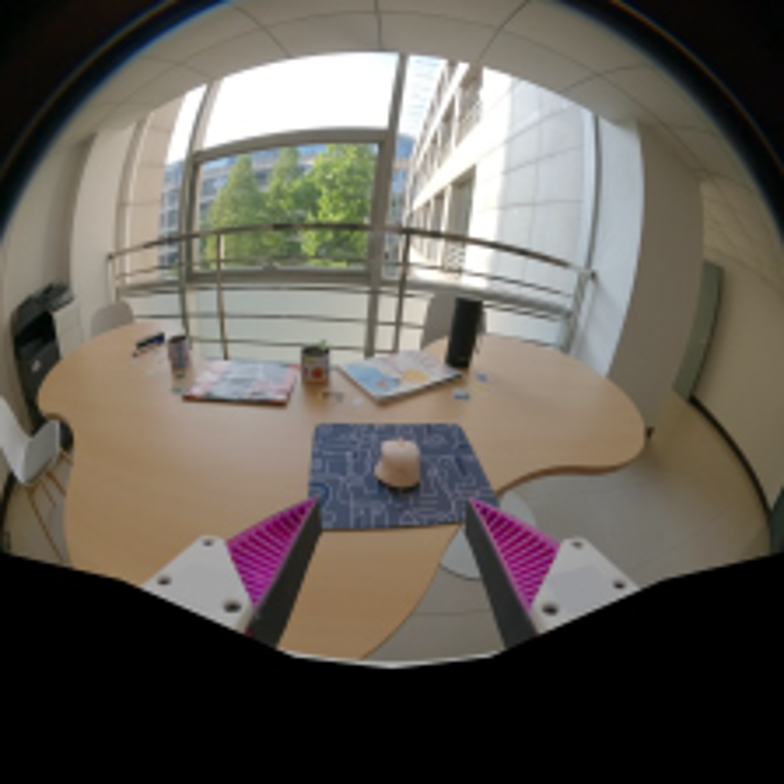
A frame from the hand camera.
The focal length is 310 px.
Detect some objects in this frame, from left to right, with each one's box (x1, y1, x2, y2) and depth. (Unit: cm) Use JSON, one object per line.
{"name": "mug", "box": [168, 336, 189, 378], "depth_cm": 70.1}
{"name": "magazine", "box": [182, 360, 298, 402], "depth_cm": 70.3}
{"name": "mug", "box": [301, 346, 329, 385], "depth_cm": 68.6}
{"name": "dark blue patterned mat", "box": [308, 424, 497, 528], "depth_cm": 47.0}
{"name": "magazine", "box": [340, 350, 462, 402], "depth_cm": 82.1}
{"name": "white chair", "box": [420, 290, 455, 346], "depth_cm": 156.3}
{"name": "black cylindrical speaker", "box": [444, 298, 483, 368], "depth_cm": 83.1}

